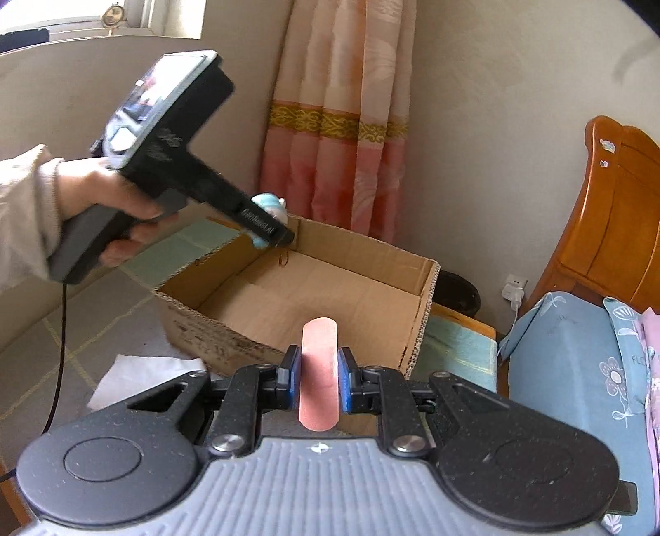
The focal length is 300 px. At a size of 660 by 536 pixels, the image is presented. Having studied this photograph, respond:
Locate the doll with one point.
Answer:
(268,204)

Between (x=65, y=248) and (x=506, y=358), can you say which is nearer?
(x=65, y=248)

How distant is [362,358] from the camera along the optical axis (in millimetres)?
325

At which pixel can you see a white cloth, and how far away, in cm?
(136, 375), 26.3 cm

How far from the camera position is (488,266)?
1037 millimetres

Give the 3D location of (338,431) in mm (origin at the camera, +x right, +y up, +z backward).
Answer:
(18, -140, -266)

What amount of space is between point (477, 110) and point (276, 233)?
958mm

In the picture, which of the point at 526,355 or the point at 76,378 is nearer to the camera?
the point at 76,378

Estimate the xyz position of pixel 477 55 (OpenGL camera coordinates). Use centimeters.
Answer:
(51.6, 74.3, -69.2)

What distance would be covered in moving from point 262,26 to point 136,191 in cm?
63.1

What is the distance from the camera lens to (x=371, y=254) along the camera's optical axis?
43.5cm

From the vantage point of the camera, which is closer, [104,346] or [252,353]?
[252,353]

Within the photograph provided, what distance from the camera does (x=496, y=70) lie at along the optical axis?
69.2 centimetres

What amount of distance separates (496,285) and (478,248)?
176mm

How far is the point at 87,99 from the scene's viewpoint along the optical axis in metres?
0.266

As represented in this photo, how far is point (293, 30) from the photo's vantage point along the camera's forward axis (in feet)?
1.807

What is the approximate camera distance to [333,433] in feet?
0.871

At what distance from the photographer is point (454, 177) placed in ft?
3.072

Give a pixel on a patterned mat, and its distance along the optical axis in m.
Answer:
[124, 297], 0.368 m

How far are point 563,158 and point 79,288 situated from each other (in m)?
1.310
